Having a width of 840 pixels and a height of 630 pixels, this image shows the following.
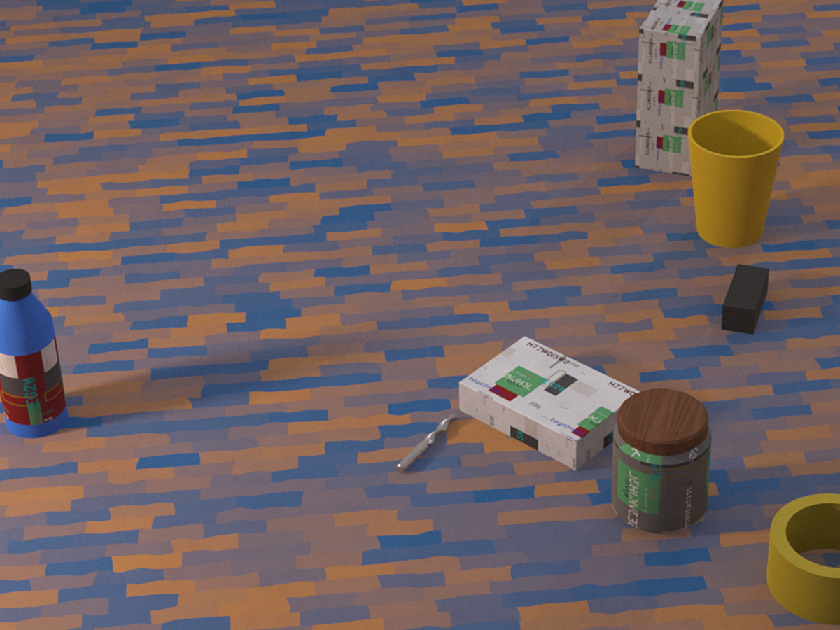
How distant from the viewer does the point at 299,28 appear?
2422mm

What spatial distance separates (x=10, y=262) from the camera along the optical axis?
2.03 m

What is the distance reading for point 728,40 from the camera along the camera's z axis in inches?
92.87

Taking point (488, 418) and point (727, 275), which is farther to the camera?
point (727, 275)

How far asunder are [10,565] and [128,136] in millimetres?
689

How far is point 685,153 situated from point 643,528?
1.856 ft

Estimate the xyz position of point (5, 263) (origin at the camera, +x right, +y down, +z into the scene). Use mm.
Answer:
(-410, -51, 2027)

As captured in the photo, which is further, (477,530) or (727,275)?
(727,275)

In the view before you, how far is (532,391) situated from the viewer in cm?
177.4

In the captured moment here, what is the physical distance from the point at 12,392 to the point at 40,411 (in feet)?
0.10

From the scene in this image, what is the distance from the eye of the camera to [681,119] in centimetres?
208.3

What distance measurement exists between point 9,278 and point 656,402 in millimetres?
552

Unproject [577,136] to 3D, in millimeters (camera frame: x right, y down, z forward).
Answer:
(169, -190, 2192)

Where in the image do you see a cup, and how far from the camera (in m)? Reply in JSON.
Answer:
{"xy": [733, 174], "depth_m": 1.945}

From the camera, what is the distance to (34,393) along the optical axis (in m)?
1.77

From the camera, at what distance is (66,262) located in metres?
2.02

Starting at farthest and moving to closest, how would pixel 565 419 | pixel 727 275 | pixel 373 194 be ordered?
pixel 373 194, pixel 727 275, pixel 565 419

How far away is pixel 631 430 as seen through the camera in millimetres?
1622
